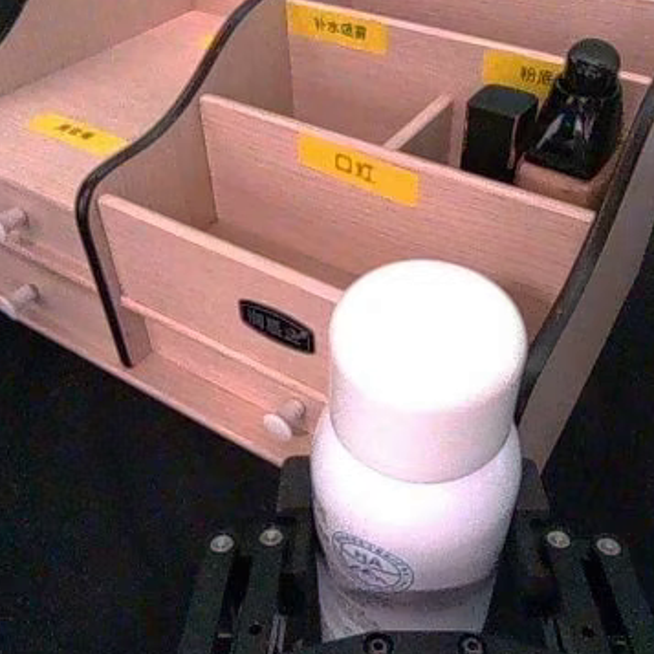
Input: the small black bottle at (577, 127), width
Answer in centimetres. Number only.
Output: 2.5
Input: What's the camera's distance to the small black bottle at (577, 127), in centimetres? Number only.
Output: 23.0
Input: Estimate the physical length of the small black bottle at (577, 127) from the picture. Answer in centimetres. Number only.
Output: 4.2
